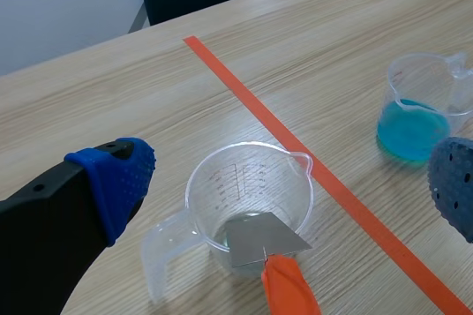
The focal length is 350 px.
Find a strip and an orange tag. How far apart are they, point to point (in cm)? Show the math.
Strip: at (424, 279), depth ≈ 29.8 cm
Orange tag: at (293, 305), depth ≈ 14.2 cm
Gap in the image plane ≈ 13.8 cm
Depth gap = 29.8 - 14.2 = 15.6 cm
Total distance = sqrt(gap in the image plane^2 + depth gap^2) = sqrt(13.8^2 + 15.6^2) = 20.8 cm
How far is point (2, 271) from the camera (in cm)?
6.3
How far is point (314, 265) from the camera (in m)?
0.305
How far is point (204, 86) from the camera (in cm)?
46.0
